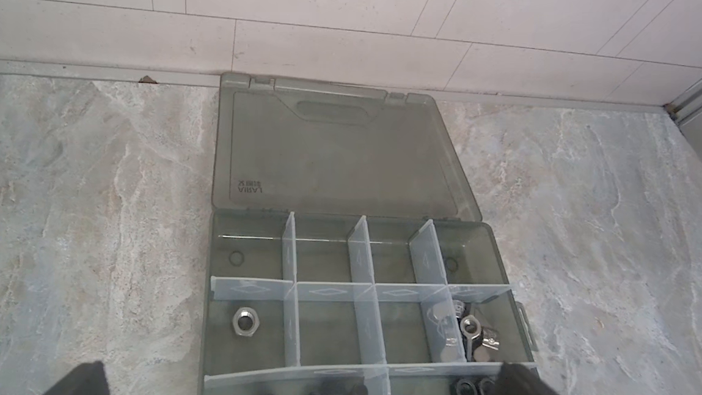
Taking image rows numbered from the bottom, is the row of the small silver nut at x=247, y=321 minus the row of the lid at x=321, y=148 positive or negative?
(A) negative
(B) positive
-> (A) negative
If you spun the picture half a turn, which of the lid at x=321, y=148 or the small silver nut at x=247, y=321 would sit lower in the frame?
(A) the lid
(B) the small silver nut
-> (A) the lid
